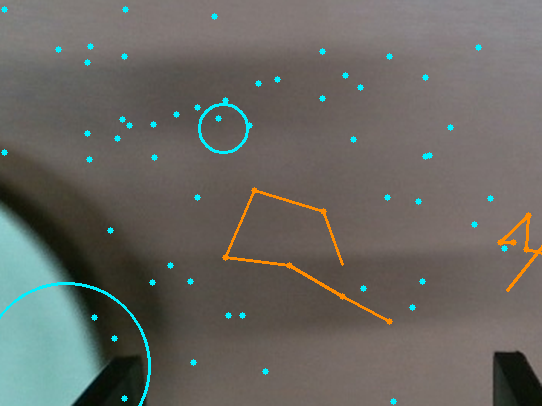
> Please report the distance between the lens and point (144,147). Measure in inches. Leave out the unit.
9.5
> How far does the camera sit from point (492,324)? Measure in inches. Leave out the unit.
9.4
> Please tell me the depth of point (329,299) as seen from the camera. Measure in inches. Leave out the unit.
9.7
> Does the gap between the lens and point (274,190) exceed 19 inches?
no
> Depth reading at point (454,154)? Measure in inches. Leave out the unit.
8.7
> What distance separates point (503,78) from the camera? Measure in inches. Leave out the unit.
8.3
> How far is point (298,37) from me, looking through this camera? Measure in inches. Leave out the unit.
8.7
